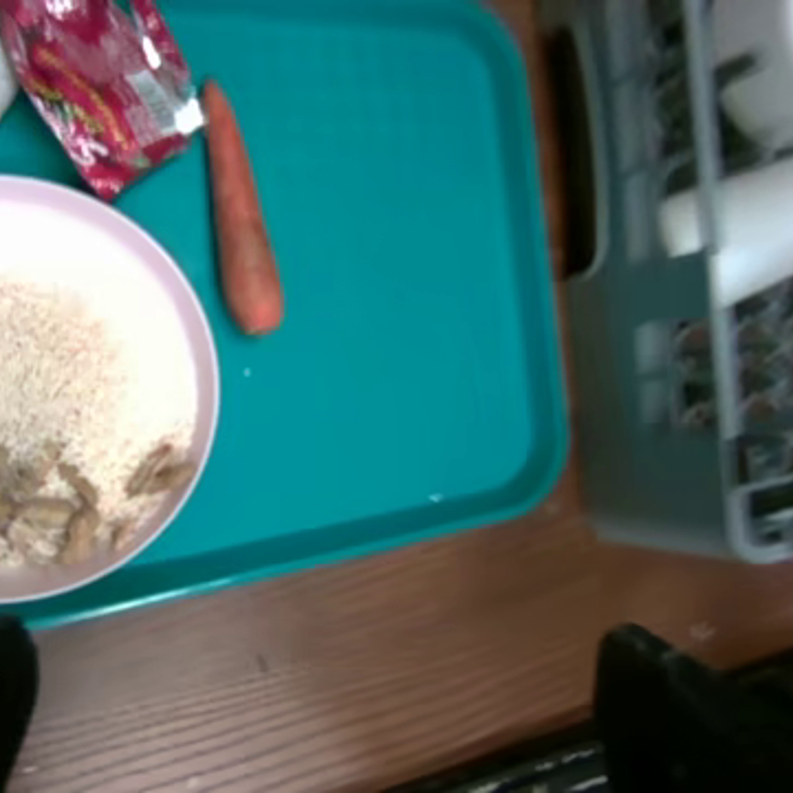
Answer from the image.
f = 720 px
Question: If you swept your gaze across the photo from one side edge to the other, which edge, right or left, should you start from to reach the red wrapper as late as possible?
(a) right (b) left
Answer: (a)

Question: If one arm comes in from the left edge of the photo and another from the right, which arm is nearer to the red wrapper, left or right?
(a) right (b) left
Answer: (b)

